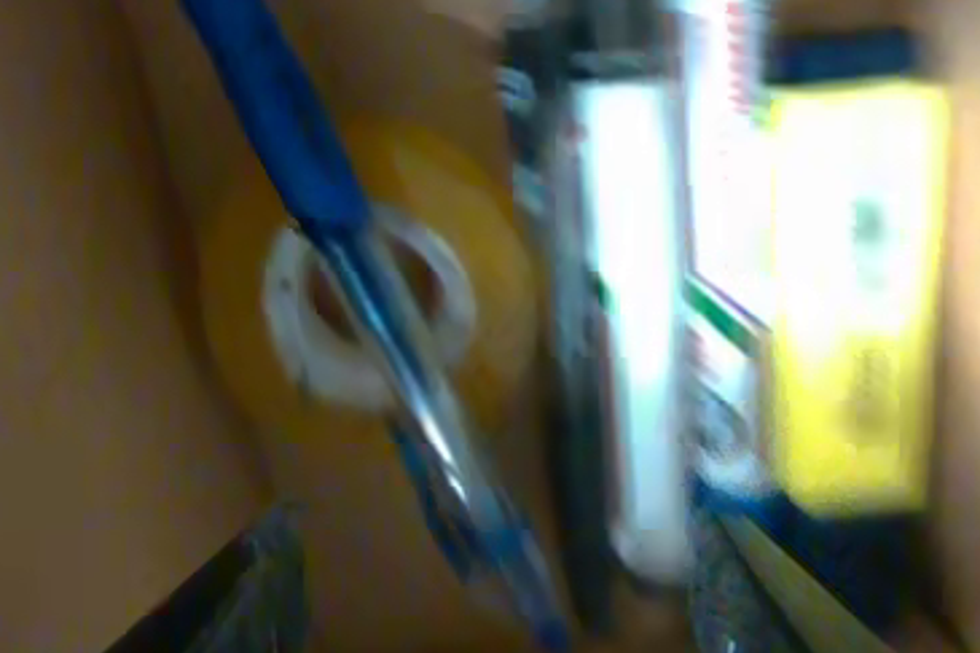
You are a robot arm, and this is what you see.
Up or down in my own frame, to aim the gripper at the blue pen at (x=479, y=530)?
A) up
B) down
B) down
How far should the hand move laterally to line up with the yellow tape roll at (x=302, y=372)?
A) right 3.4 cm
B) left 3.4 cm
B) left 3.4 cm
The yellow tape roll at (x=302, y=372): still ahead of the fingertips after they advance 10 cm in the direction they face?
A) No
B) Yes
A) No
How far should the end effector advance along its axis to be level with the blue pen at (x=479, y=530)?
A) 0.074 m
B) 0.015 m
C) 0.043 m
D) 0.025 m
C) 0.043 m
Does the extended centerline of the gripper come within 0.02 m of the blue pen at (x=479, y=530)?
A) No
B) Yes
A) No
